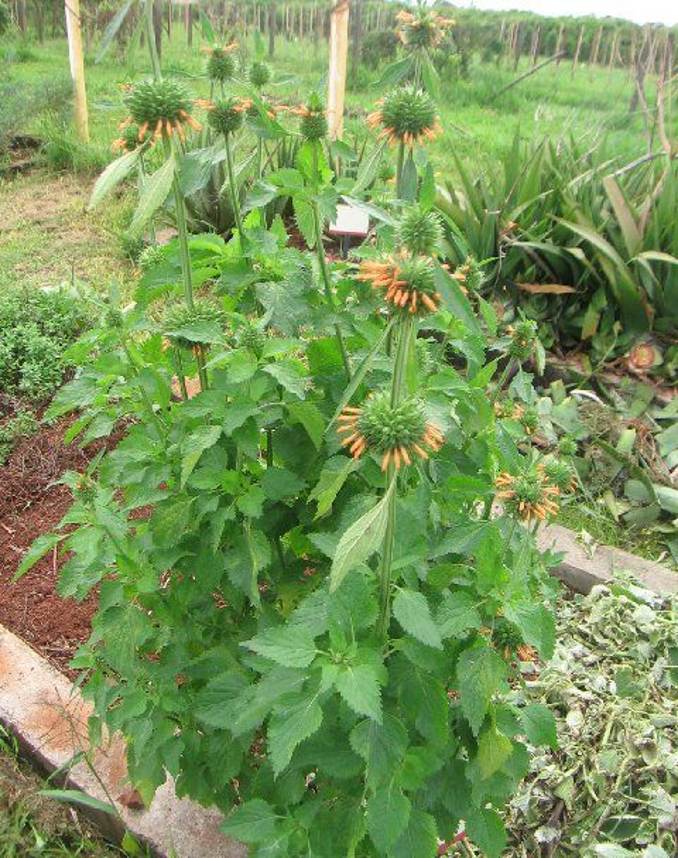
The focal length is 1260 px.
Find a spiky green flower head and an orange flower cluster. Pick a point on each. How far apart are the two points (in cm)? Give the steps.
Spiky green flower head: at (390, 430), depth ≈ 74.4 cm
Orange flower cluster: at (393, 451), depth ≈ 75.2 cm
Offset across the image ≈ 1.3 cm
Depth offset = 75.2 - 74.4 = 0.8 cm
Straight-line distance = √(offset across the image² + depth offset²) = √(1.3² + 0.8²) = 1.5 cm
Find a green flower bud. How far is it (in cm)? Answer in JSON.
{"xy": [191, 321], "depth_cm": 89.5}
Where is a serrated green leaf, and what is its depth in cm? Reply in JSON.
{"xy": [360, 540], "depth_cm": 71.4}
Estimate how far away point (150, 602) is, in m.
1.003
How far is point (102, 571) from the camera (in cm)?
101.1
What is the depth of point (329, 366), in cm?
96.0
